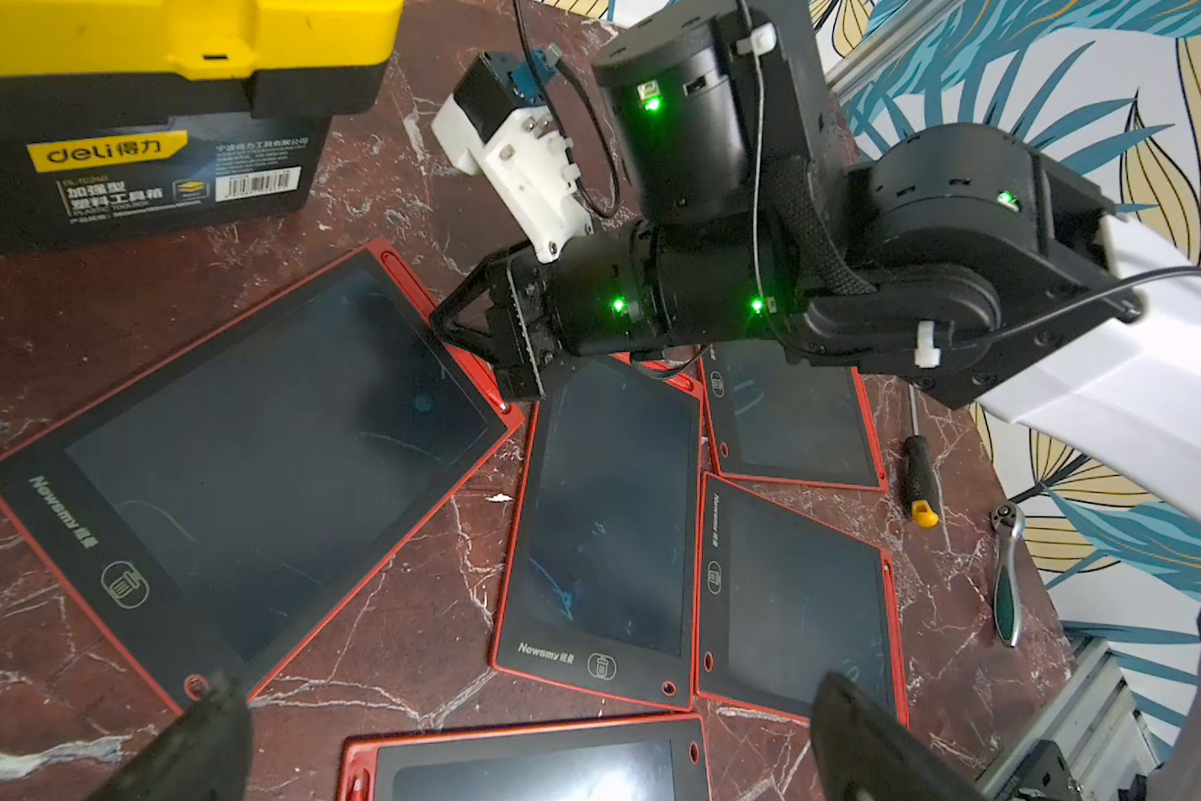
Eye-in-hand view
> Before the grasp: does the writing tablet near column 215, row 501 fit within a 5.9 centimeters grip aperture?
No.
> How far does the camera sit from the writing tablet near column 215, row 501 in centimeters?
27.0
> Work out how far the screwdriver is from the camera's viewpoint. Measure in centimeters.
54.0
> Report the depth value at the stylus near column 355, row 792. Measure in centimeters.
26.0
